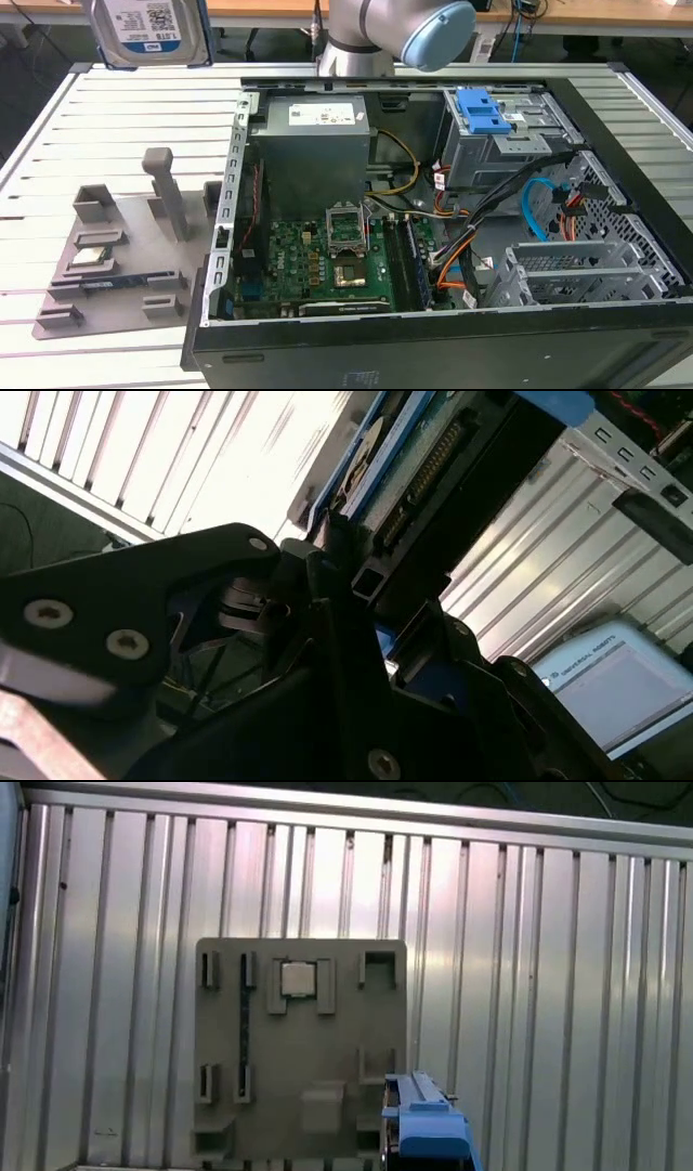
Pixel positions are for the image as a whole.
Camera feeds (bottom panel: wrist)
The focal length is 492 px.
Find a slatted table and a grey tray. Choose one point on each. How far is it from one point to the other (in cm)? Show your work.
Slatted table: pixel (592, 1023), depth ≈ 51.5 cm
Grey tray: pixel (302, 1048), depth ≈ 48.5 cm
Difference in the image plane ≈ 30.1 cm
Depth difference = 51.5 - 48.5 = 3.0 cm
Total distance = √(difference in the image plane² + depth difference²) = √(30.1² + 3.0²) = 30.2 cm
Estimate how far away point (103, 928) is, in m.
0.484
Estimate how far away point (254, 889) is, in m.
0.494
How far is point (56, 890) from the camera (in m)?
0.480
